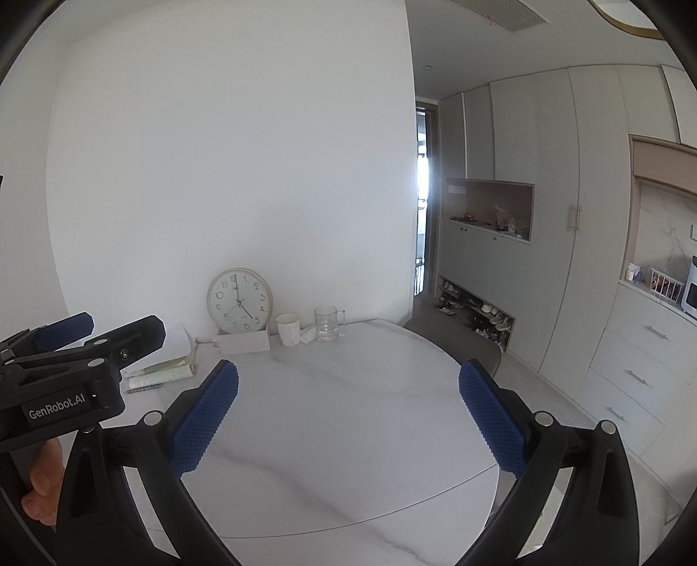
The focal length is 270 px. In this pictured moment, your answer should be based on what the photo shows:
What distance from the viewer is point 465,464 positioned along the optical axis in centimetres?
47.3

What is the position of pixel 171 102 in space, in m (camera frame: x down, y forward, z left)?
(-0.673, 0.641, 0.641)

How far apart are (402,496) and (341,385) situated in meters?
0.400

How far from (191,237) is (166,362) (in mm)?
464

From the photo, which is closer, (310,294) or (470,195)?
(310,294)

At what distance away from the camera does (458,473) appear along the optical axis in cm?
45.5

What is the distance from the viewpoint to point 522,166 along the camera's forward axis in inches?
61.50

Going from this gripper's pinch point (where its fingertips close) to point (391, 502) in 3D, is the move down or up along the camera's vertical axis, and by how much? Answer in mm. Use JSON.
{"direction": "down", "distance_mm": 403}

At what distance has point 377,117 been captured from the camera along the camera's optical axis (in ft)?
2.975

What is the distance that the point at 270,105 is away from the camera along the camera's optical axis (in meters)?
0.775

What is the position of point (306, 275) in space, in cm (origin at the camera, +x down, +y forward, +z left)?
(-4.4, 102.3, 15.6)

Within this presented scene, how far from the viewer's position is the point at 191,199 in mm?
799

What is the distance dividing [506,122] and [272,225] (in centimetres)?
197.4

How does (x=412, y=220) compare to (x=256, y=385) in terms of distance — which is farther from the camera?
(x=412, y=220)

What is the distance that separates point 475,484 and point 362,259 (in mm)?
882

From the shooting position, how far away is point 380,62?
0.818 metres

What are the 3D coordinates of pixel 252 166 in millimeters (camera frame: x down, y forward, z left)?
(-424, 834, 332)

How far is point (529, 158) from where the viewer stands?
1.464 m

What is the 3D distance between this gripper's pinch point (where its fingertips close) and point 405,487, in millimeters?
514

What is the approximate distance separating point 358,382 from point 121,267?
98.7cm

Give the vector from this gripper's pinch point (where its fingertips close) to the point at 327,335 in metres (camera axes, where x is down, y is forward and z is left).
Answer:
(0.149, 0.884, 0.076)

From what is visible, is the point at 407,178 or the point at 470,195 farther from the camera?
the point at 470,195

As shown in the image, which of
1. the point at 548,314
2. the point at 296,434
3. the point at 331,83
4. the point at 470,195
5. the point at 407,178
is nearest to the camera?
the point at 296,434

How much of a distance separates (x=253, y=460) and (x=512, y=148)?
2374 millimetres

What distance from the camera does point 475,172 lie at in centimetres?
206.4

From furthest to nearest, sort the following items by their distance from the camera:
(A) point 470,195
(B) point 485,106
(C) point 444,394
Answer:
(A) point 470,195 → (B) point 485,106 → (C) point 444,394

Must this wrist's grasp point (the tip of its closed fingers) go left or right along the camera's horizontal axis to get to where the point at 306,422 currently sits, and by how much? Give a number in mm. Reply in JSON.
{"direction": "left", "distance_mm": 110}
